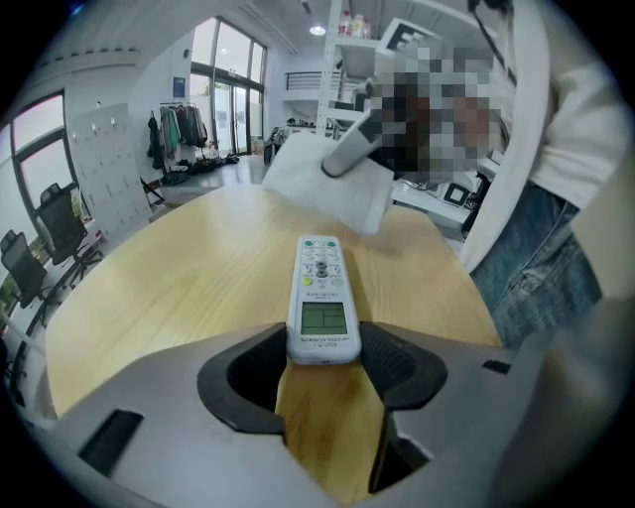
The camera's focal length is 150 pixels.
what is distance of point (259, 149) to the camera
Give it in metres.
4.649 metres

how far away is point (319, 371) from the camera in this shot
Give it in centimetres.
8.6 centimetres

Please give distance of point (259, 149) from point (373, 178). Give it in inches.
246.9 inches

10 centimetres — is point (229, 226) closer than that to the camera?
No

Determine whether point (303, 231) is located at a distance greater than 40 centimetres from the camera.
No

